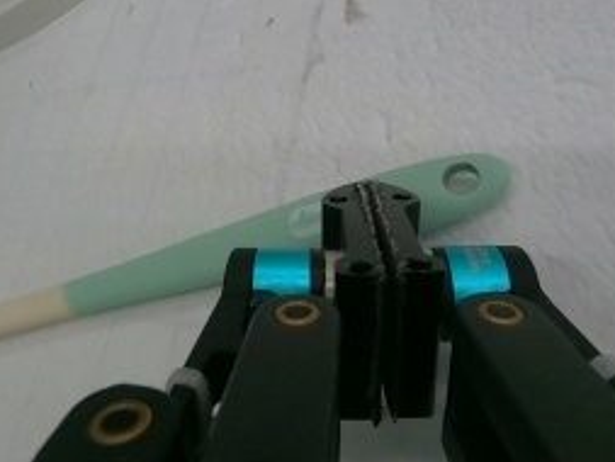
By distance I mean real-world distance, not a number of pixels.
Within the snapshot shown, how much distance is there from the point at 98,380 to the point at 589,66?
0.133 m

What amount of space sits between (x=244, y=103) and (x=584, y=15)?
8.5 centimetres

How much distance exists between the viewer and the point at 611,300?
0.309 feet

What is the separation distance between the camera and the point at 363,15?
0.138 metres

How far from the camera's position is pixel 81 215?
0.151 meters

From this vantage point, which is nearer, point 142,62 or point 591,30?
point 591,30

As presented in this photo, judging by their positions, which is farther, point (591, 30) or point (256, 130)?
point (256, 130)

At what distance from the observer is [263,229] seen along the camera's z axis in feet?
0.347

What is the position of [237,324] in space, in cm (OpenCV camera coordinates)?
(-1.0, 1.3, 7.7)

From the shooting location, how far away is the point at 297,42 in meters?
0.144

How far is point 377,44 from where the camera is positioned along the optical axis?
134 mm

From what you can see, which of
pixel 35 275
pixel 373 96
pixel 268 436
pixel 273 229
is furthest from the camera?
pixel 35 275

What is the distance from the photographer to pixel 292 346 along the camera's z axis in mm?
64

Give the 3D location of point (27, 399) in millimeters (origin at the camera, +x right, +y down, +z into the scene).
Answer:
(-71, 43, 135)

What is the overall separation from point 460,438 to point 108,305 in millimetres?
94

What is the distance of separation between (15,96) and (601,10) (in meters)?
0.180

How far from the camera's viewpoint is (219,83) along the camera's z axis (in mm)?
149

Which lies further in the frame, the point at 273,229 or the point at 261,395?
the point at 273,229

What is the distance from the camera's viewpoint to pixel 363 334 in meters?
0.076

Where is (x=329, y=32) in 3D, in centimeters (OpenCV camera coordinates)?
(0.6, -5.4, 14.1)

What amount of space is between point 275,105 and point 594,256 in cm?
8.4

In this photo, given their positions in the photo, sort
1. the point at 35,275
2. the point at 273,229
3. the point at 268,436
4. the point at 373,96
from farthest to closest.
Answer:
the point at 35,275
the point at 373,96
the point at 273,229
the point at 268,436

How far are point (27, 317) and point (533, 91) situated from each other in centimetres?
14.0
